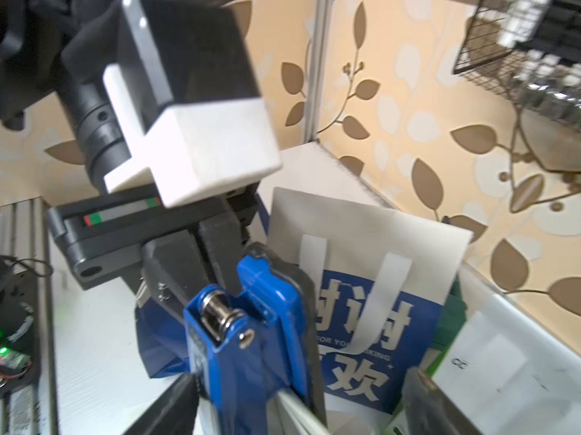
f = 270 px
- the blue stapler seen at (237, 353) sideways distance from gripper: left: 1.8 centimeters
